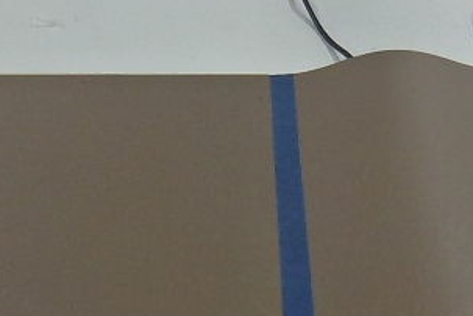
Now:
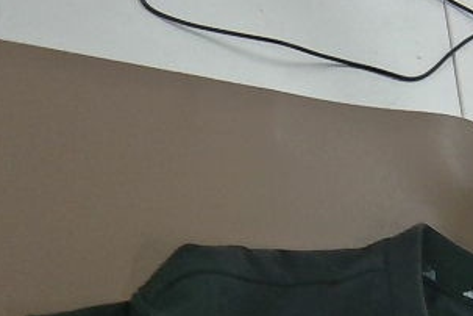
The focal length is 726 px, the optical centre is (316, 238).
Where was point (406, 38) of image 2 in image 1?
out of view
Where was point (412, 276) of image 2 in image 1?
out of view
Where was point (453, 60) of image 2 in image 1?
out of view
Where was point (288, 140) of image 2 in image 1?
out of view
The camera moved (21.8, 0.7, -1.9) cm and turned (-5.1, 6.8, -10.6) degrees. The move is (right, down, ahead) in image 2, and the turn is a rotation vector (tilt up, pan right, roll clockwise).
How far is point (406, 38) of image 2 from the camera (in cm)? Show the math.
In image 1: out of view, so can't triangulate
Depth by eye ≈ 59.6 cm
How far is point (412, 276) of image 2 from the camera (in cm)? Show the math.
In image 1: out of view, so can't triangulate
Depth by eye ≈ 30.7 cm
